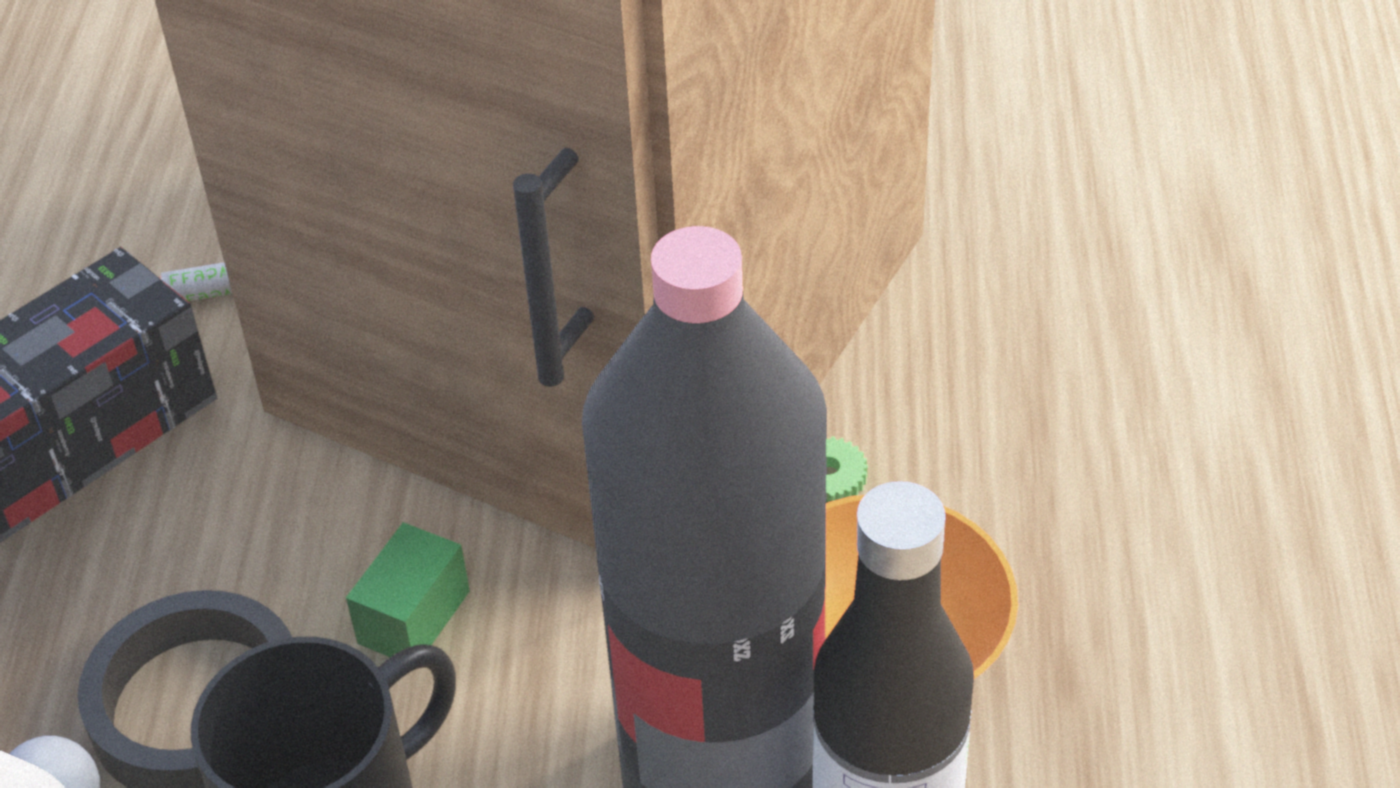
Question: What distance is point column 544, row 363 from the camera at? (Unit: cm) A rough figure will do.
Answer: About 91 cm

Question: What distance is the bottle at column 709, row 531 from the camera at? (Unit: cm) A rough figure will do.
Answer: About 78 cm

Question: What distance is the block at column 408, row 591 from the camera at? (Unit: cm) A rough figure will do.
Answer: About 100 cm

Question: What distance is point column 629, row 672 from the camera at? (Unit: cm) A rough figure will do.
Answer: About 87 cm

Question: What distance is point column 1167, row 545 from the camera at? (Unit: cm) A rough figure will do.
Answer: About 105 cm

